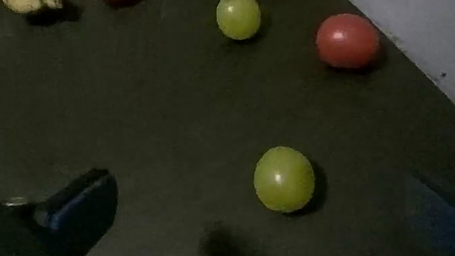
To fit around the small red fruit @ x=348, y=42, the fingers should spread 3.2 cm.
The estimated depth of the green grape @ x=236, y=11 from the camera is 27.4 cm.
